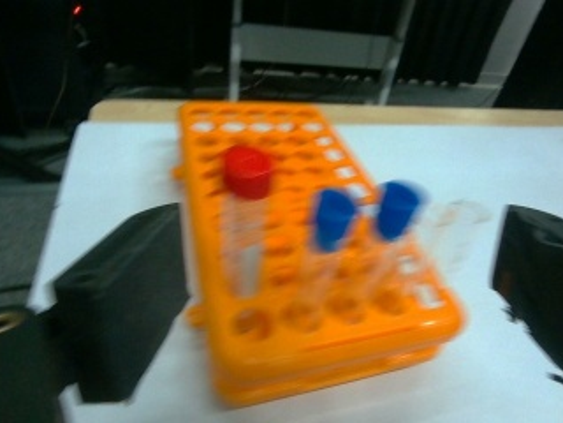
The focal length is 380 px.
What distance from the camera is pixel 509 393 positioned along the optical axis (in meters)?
0.205

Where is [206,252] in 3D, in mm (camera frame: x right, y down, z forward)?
(-38, 21, 196)

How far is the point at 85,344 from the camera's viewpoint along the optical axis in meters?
0.065

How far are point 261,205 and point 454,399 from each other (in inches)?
6.13

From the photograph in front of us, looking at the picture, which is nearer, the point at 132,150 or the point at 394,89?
the point at 132,150

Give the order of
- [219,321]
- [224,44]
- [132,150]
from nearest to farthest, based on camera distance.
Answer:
1. [219,321]
2. [132,150]
3. [224,44]

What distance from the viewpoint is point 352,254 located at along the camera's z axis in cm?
21.0

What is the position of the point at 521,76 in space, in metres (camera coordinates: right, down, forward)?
(0.912, -0.511, 1.390)

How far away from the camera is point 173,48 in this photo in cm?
159.5

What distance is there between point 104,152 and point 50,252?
12.1 centimetres

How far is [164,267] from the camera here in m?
0.084

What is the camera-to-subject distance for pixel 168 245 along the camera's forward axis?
0.086 meters

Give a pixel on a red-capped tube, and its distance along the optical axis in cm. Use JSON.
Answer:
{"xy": [247, 173], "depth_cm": 13.2}

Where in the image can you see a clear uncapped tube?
(458, 221)

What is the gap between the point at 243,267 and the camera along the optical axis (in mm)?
165

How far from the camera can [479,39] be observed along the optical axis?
7.601 feet

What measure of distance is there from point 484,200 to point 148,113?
371mm

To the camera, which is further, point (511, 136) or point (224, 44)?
point (224, 44)

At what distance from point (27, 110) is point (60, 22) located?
299mm
